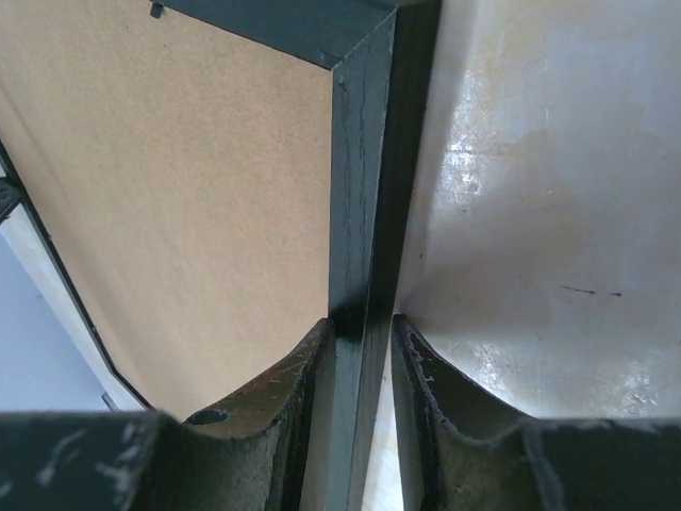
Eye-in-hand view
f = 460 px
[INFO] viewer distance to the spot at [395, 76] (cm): 9.7
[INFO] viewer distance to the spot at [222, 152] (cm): 16.3
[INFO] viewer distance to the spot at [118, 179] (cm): 23.1
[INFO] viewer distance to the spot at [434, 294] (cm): 13.0
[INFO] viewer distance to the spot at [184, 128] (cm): 17.0
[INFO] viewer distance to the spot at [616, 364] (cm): 10.1
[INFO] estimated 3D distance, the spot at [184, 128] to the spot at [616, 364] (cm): 15.6
